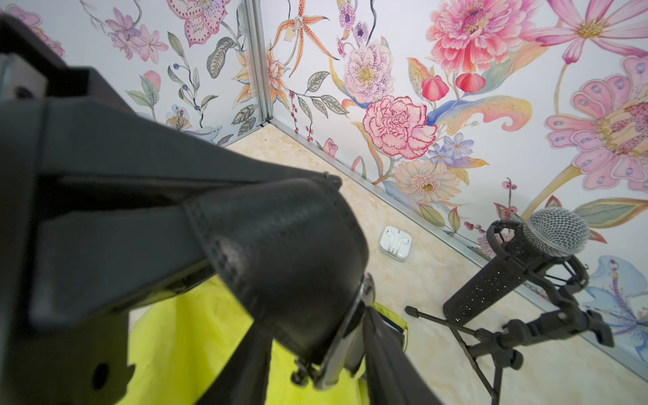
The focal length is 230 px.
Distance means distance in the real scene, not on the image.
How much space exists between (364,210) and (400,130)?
179 mm

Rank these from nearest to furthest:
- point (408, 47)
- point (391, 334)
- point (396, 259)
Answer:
point (391, 334), point (408, 47), point (396, 259)

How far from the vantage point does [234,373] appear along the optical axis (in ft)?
0.20

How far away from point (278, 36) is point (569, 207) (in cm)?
66.0

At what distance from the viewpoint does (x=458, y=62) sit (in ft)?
1.13

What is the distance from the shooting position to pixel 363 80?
466 mm

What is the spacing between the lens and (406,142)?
1.536 ft

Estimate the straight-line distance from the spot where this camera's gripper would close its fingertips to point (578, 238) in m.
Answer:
0.30

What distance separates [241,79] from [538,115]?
2.222 feet

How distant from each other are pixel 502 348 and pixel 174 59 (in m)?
0.77

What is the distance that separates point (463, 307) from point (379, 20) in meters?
0.46

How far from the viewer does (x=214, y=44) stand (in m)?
0.57

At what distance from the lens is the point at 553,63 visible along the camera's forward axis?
0.917 ft

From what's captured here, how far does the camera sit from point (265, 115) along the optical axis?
77.1 cm

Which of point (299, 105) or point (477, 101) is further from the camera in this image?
point (299, 105)

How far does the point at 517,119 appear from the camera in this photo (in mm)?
329

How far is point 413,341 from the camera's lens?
366 mm

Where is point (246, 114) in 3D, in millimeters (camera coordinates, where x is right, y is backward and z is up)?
(-232, -751, 246)

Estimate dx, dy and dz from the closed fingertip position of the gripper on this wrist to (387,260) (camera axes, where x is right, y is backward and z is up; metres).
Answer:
(0.141, -0.356, -0.072)

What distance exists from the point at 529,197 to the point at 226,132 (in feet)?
2.48

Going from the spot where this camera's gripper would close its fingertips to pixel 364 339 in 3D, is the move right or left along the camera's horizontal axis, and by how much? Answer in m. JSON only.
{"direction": "right", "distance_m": 0.018}

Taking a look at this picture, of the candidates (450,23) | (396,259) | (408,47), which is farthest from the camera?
(396,259)

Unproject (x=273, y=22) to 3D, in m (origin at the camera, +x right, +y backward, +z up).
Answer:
(-0.107, -0.564, 0.398)

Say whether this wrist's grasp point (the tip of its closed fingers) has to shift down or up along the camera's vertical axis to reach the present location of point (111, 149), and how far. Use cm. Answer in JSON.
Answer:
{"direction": "up", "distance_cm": 6.0}

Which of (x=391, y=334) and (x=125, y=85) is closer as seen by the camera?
(x=391, y=334)

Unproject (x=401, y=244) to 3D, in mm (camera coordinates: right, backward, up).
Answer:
(171, -457, -94)

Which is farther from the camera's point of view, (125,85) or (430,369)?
(125,85)
